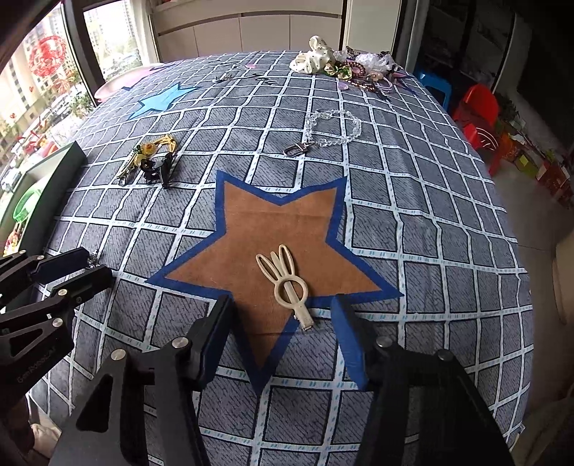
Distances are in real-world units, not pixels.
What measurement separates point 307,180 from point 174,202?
108 mm

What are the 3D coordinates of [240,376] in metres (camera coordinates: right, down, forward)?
(-0.022, 0.073, 0.106)

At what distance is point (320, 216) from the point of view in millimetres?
152

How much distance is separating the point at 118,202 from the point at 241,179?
0.399 ft

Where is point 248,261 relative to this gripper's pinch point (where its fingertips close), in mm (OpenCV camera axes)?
(-22, -26, 8)

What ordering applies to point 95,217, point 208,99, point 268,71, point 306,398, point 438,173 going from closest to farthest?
point 306,398 → point 95,217 → point 438,173 → point 208,99 → point 268,71

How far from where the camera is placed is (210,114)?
0.219 metres

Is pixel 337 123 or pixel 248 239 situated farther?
pixel 337 123

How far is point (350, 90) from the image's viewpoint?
0.259 m

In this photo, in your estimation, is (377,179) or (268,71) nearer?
(377,179)

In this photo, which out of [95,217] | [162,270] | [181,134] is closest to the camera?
[162,270]

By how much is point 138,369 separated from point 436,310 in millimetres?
169

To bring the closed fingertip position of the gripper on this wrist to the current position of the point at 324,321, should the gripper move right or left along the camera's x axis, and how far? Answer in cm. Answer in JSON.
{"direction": "right", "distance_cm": 2.4}

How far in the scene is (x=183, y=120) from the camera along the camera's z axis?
0.718 ft

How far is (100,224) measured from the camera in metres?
0.153

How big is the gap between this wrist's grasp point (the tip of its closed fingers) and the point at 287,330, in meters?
0.016

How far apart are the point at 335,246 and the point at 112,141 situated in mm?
322

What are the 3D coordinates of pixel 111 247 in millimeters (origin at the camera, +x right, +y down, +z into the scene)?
(-140, 2, 143)

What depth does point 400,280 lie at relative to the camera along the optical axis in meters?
0.129

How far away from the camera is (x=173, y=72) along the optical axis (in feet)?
1.128

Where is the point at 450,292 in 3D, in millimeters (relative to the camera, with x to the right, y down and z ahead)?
(122, 35, 123)

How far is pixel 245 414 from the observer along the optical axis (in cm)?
9.5

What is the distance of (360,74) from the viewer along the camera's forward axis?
0.285m

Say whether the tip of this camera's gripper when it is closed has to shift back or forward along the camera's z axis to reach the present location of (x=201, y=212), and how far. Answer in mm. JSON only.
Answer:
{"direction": "forward", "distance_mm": 25}

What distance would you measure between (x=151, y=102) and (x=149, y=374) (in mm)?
392

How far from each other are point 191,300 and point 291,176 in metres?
0.117

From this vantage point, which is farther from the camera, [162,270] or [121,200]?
[121,200]
